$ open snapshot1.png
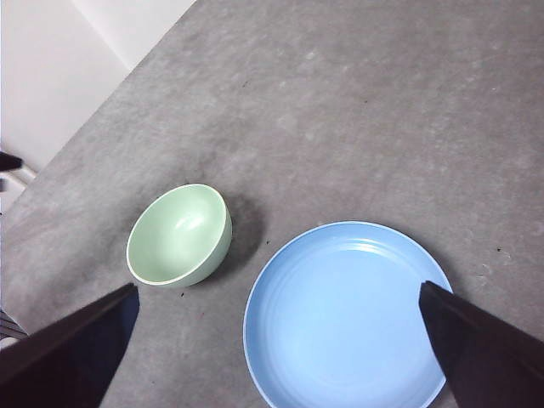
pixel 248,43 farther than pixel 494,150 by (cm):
32.6
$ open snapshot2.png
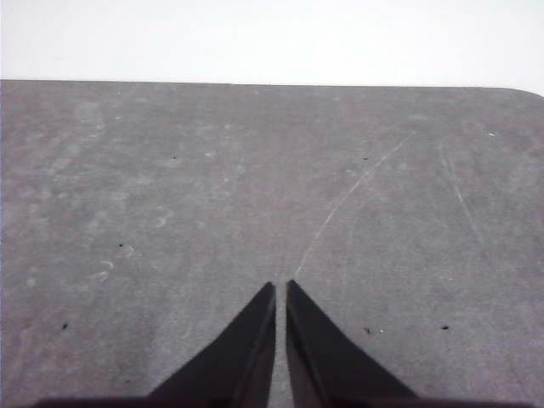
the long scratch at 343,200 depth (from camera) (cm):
39.0
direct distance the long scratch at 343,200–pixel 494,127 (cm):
33.5
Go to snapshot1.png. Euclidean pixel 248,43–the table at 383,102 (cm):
34.6
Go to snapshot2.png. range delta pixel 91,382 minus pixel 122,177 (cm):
-19.3
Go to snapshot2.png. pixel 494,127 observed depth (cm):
57.5
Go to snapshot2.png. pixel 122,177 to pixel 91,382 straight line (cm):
24.0
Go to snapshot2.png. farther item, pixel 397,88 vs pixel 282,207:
pixel 397,88
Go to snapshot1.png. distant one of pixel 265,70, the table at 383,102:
pixel 265,70
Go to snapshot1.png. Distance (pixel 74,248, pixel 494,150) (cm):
59.6
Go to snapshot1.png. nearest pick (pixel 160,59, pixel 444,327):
pixel 444,327
